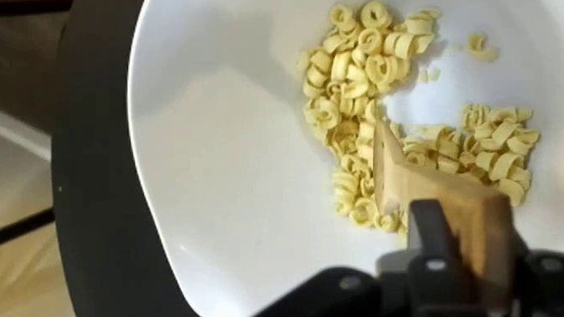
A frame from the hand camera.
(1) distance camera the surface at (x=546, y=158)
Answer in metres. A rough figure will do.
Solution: ~0.38 m
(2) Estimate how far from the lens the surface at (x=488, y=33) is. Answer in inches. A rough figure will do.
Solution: ~16 in
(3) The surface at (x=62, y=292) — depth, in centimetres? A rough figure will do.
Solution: ~138 cm
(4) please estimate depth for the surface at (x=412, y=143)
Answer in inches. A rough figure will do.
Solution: ~17 in
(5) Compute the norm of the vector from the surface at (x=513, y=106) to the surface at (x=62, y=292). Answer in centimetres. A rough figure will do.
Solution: ~121 cm
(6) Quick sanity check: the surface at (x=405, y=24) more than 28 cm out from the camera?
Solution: yes
